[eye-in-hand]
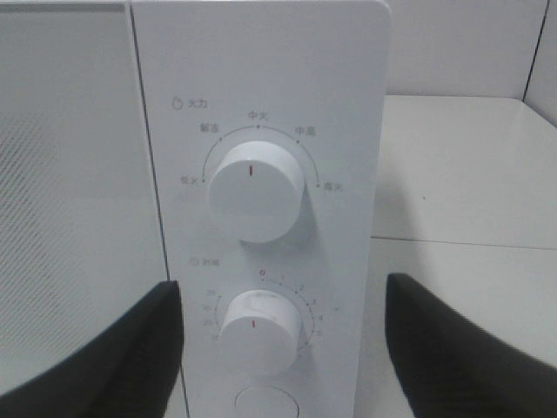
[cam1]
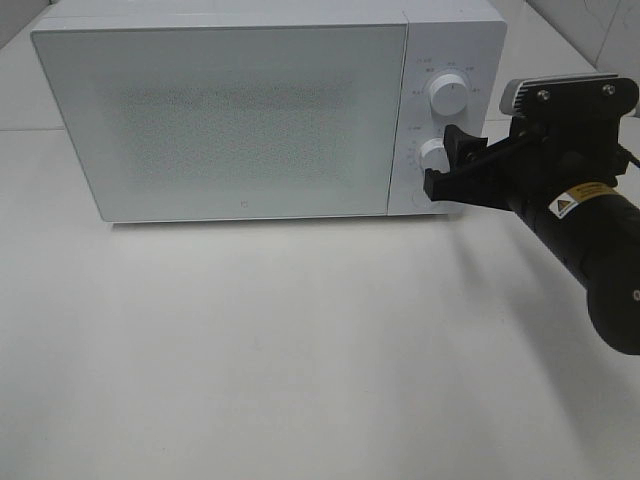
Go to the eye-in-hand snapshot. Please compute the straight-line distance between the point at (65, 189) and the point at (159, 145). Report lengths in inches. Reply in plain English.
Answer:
approx 2.1 inches
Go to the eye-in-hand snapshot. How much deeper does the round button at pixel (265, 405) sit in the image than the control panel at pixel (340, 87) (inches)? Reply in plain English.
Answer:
Estimated 3.2 inches.
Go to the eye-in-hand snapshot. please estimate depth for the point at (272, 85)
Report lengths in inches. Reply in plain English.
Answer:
It's roughly 6.4 inches from the lens.
